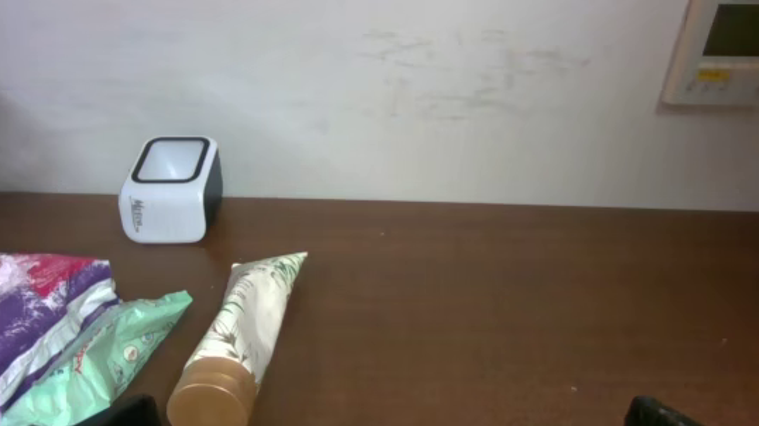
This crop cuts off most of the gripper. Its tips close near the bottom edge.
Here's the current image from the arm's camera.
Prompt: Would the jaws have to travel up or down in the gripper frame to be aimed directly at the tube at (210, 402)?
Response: down

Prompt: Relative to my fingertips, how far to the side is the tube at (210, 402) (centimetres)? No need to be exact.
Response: 10 left

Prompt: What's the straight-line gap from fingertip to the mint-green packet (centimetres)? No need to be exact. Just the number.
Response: 27

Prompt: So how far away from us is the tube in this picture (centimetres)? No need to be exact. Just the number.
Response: 27

